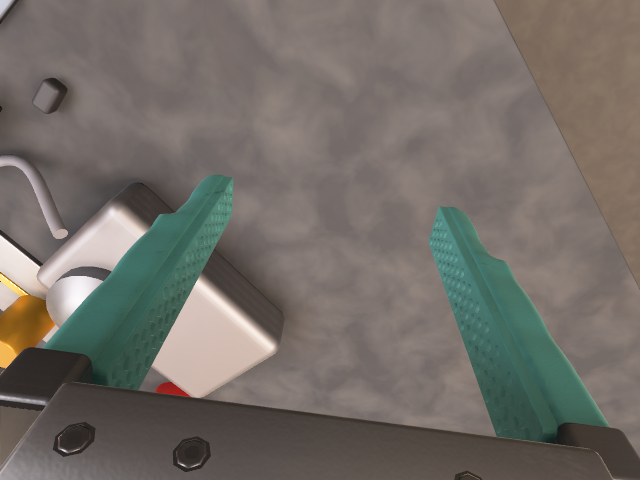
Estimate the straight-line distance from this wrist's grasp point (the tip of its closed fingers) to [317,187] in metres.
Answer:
0.220

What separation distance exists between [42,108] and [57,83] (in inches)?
0.96

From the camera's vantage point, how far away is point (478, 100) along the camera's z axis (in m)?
0.339

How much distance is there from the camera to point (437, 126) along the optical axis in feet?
1.153

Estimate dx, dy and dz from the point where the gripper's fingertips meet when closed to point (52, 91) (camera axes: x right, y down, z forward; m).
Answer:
(-0.223, -0.109, 0.171)

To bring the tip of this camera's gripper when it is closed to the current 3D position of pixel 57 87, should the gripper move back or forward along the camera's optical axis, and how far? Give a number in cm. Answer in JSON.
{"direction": "forward", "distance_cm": 17.2}

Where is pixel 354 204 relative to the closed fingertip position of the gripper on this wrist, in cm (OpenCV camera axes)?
(2.7, -2.1, 22.3)

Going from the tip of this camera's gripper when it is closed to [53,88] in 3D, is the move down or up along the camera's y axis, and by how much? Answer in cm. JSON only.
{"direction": "up", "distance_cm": 11.1}

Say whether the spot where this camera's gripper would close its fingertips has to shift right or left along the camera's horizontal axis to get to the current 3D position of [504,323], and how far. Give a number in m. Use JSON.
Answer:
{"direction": "right", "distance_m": 0.041}

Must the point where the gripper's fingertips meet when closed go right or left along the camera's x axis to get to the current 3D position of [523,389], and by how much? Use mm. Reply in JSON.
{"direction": "right", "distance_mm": 37}

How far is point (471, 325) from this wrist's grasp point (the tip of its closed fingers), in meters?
0.073

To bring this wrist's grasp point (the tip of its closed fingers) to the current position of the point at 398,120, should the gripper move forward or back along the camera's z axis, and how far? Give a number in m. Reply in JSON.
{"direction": "forward", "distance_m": 0.183}

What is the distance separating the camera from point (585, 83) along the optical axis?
111.0 cm

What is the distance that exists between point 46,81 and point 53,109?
0.94 inches

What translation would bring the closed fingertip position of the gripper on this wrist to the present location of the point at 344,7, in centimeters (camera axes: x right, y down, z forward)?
(1.3, -16.2, 14.4)

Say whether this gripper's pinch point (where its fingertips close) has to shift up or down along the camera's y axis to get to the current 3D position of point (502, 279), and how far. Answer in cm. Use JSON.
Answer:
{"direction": "down", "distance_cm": 2.3}

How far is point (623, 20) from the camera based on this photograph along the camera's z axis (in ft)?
3.395

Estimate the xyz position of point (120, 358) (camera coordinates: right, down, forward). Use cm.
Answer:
(-3.9, 2.3, 8.1)

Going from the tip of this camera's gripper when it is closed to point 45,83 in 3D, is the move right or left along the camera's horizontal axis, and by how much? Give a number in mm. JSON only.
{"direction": "left", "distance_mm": 227}

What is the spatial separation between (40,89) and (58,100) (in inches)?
0.55
